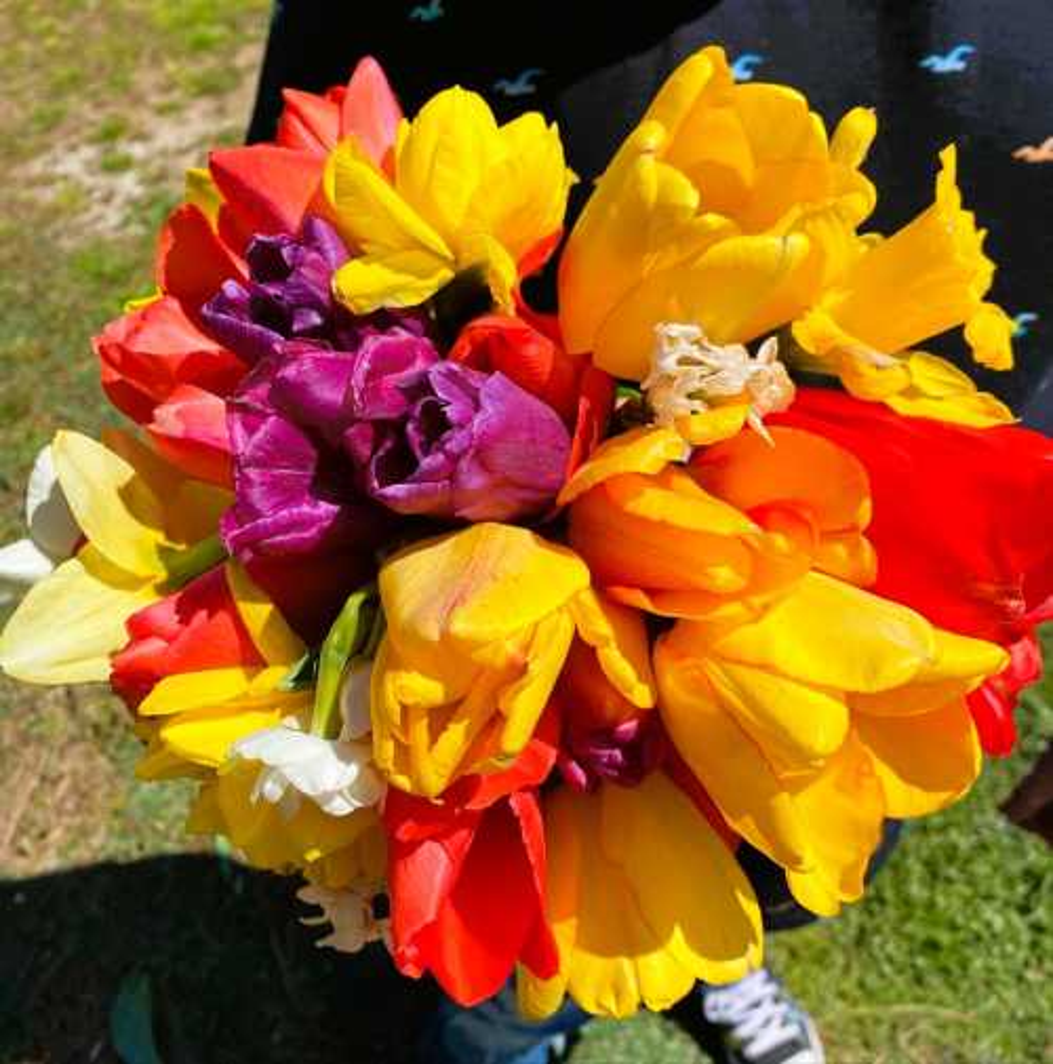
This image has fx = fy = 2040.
**Question:** Check whether the distance from the camera to the red tulip near (x=472, y=877) exceeds 300 mm. Return a boolean.
**Answer:** true

**Question:** So how far away from us is the yellow tulip near (x=824, y=725) in this picture?
**Answer:** 433 mm

**Question:** Find the real distance, not the image one, between the purple tulip near (x=451, y=439) and the spot at pixel (x=211, y=466).
**Answer:** 83 mm

**Question:** I'm wondering how far the orange tulip near (x=672, y=534) is from the yellow tulip near (x=824, y=725).
**Answer:** 52 mm

